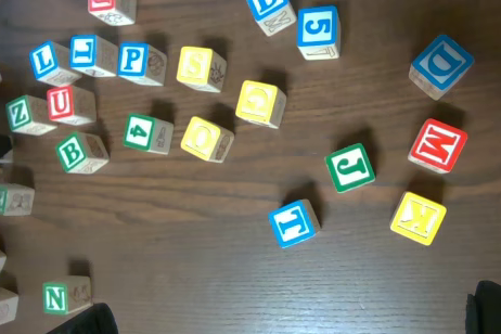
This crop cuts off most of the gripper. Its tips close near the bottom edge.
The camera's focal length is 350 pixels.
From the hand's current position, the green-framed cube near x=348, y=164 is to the right.
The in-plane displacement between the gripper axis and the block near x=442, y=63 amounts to 0.112 metres to the right and 0.052 metres up.
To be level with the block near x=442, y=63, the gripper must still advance 0.190 metres.
